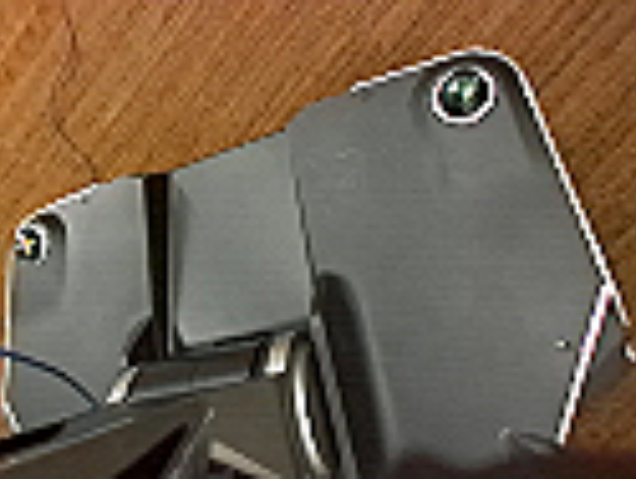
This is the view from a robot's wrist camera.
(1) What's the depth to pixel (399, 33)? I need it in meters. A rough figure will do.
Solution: 0.72
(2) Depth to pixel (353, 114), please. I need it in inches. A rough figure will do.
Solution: 18
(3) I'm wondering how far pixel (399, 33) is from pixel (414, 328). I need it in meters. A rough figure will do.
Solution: 0.51
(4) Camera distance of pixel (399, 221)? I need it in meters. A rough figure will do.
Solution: 0.43
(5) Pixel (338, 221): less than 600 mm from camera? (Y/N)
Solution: Y
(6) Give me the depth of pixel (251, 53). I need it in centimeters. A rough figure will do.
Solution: 78
